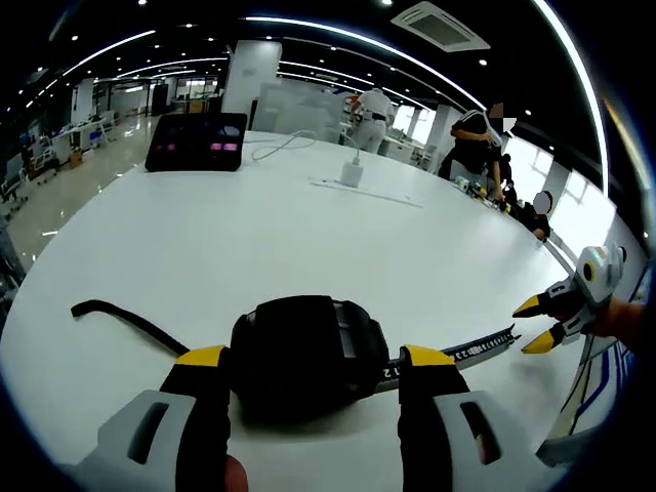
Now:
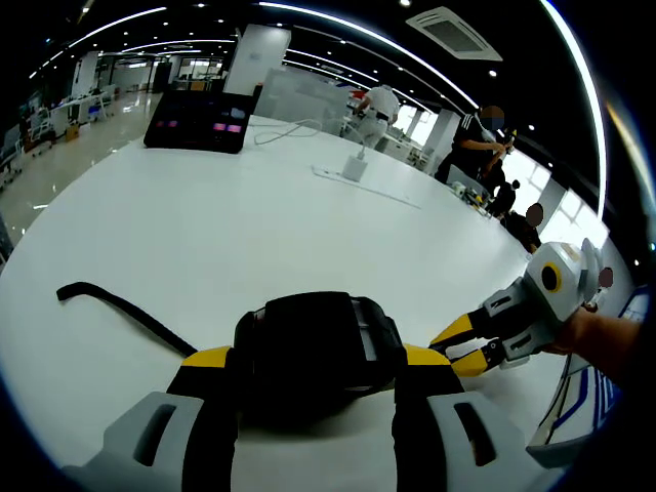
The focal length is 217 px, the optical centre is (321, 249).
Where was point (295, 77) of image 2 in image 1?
[290, 88]
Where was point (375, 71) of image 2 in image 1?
[369, 74]
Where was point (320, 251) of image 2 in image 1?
[319, 258]
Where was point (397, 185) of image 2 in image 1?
[398, 186]
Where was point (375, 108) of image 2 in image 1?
[370, 110]
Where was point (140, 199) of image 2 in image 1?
[145, 221]
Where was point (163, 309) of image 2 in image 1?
[169, 320]
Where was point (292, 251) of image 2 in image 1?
[291, 260]
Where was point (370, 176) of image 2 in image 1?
[369, 181]
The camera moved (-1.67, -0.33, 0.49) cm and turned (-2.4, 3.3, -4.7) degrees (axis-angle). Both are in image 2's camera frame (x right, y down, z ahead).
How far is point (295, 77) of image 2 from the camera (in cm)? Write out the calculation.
Same point in image 1: (290, 88)
Lens distortion: too large to triangulate
Estimated depth ≈ 80.8 cm
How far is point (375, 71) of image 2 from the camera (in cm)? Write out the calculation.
Same point in image 1: (369, 74)
Lens distortion: too large to triangulate
Estimated depth ≈ 416.9 cm
